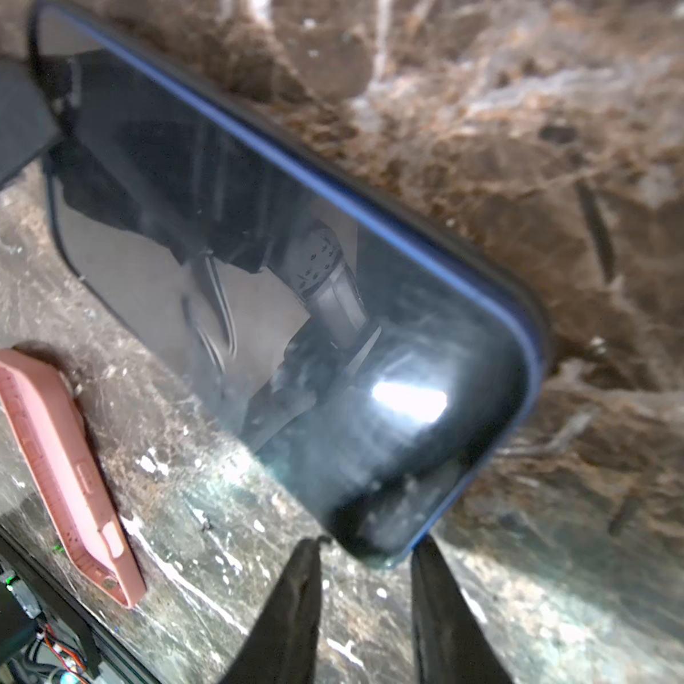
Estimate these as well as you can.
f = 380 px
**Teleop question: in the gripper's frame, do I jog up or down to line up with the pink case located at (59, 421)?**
Down.

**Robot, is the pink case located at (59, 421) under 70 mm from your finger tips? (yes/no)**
No.

